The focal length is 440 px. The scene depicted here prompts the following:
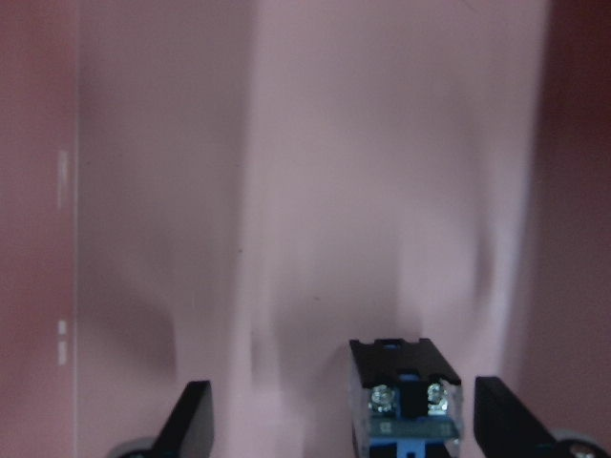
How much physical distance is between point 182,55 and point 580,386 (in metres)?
0.185

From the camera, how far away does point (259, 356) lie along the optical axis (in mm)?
162

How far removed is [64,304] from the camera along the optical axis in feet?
0.506

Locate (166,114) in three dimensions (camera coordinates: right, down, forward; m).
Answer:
(-0.047, -0.039, 0.148)

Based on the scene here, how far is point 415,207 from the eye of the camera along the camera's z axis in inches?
6.11

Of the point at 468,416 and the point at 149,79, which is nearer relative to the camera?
the point at 468,416

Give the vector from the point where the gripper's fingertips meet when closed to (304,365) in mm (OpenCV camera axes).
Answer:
(-13, -8, 2)

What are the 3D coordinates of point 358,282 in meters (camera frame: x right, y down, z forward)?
(0.019, 0.019, 0.159)

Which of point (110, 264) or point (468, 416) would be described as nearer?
point (468, 416)

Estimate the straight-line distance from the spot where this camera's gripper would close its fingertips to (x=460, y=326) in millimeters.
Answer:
49

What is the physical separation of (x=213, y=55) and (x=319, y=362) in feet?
0.371

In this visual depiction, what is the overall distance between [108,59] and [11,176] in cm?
4.9

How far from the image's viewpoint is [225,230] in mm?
155

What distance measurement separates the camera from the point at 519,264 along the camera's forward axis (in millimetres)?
158

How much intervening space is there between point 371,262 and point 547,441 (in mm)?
74

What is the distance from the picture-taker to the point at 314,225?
6.13 inches

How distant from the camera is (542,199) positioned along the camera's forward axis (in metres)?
0.155

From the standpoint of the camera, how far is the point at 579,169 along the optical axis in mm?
154

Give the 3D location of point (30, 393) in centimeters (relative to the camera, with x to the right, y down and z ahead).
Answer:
(-8.9, 5.3, 14.3)

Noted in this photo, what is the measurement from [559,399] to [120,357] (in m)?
0.163

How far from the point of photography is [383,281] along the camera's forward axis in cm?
15.9

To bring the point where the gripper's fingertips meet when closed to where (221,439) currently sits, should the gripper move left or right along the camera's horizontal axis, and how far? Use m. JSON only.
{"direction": "left", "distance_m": 0.033}
